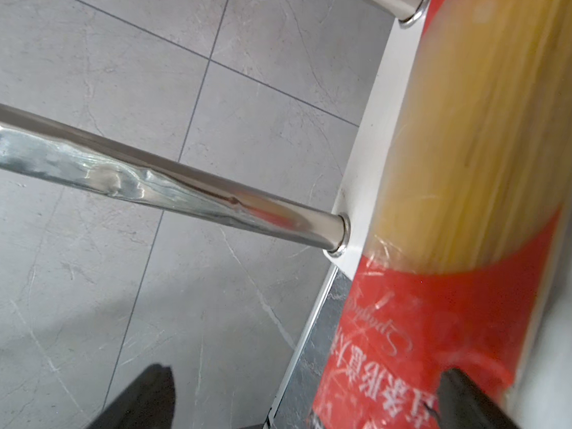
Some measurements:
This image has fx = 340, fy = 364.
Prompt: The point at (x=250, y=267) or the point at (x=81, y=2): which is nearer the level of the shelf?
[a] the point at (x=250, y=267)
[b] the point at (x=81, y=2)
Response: [a]

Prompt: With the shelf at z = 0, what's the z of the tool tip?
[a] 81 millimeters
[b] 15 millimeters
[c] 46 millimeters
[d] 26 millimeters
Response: [a]

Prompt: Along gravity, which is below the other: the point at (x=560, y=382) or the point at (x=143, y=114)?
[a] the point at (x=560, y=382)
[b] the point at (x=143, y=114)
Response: [a]

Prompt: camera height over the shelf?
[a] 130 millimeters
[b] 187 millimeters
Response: [a]

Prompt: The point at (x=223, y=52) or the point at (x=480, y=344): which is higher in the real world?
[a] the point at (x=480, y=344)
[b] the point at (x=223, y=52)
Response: [b]

